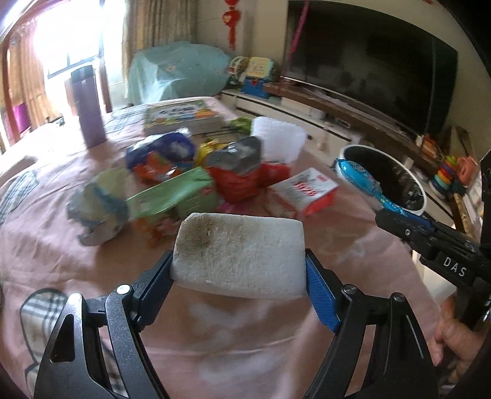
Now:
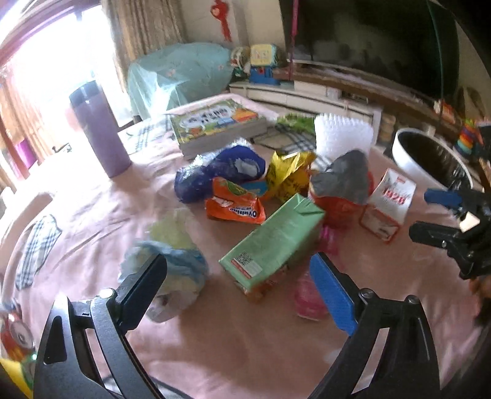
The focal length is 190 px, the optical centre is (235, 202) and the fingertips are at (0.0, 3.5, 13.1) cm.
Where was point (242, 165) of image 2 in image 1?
[176, 146]
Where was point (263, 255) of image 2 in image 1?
[156, 200]
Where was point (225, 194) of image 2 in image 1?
[154, 164]
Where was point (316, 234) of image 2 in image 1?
[209, 200]
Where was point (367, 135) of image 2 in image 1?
[298, 138]
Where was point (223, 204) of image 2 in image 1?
[150, 171]
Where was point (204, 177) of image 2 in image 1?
[146, 151]
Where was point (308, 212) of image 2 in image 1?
[200, 179]
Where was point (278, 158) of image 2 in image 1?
[204, 144]
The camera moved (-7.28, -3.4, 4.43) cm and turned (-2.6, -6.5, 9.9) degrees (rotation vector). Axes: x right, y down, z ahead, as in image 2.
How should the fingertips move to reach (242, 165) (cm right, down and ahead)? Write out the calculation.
Match in image 1: (176, 146)
Lens distortion: too large to triangulate
Depth by eye ≈ 20.4 cm
Right of the camera = (x − centre x) × depth / focal length = (242 − 235) × 20.4 / 190 = 0.8 cm
Down from the camera = (y − centre y) × depth / focal length = (165 − 202) × 20.4 / 190 = -4.0 cm
From the fingertips = (right, down, depth) − fingertips = (0.8, -4.0, 20.4) − (0.0, 3.5, 13.1) = (0.8, -7.5, 7.3) cm
Would closing now pinch that exact spot? no
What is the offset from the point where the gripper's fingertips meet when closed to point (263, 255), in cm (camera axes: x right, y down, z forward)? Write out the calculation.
Match in image 1: (156, 200)
Lens distortion: too large to triangulate
Depth by eye ≈ 12.6 cm
Right of the camera = (x − centre x) × depth / focal length = (263 − 235) × 12.6 / 190 = 1.9 cm
Down from the camera = (y − centre y) × depth / focal length = (255 − 202) × 12.6 / 190 = 3.5 cm
From the fingertips = (right, down, depth) − fingertips = (1.9, 3.5, 12.6) − (0.0, 3.5, 13.1) = (1.9, 0.0, -0.5) cm
Would closing now pinch that exact spot? yes
